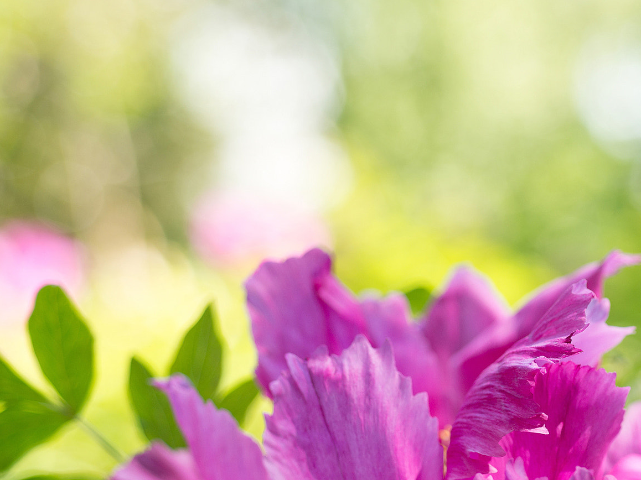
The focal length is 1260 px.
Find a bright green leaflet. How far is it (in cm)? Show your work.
Pixel: (62, 346)
Endpoints: (45, 286), (79, 410)
Span in the image = √((79 - 45)² + (410 - 286)²) = 129 px
Actual span ≈ 3.9 cm
Distance from the camera = focal length · actual span / span in the image = 1260 · 3.9 / 129 = 38.1 cm
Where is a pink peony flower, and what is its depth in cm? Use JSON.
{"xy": [427, 473], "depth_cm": 28.8}
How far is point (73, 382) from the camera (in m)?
0.379
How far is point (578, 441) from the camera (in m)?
0.277
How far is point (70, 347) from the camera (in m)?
0.377
